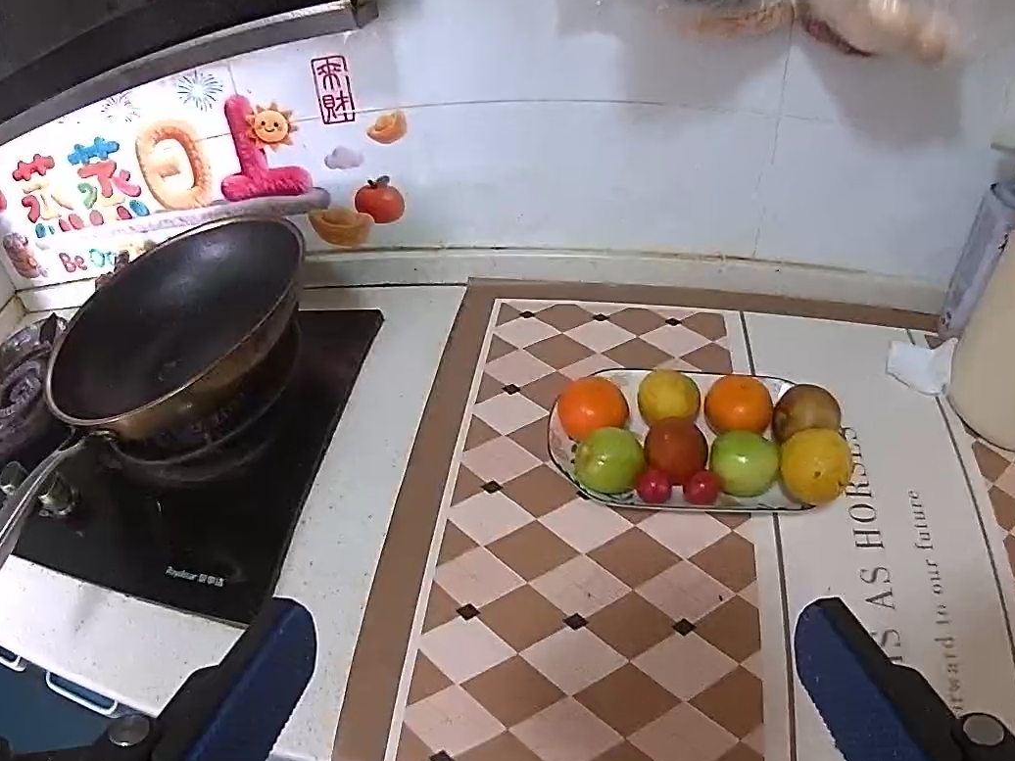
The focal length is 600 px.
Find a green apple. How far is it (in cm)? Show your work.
Position in the image: (746, 458)
Edges: (744, 431), (744, 497)
Span in the image = 497 - 431 = 66 px
True span ~ 5.5 cm
Depth = focal length * true span / span in the image = 600 * 5.5 / 66 = 50.0 cm
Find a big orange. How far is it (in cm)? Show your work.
Position in the image: (735, 402)
Edges: (704, 404), (772, 404)
Span in the image = 772 - 704 = 68 px
True span ~ 6.2 cm
Depth = focal length * true span / span in the image = 600 * 6.2 / 68 = 54.7 cm
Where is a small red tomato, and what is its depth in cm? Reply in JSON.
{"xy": [702, 486], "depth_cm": 47.2}
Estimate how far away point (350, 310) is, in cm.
70.4
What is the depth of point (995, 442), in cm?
53.1
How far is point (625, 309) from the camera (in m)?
0.690
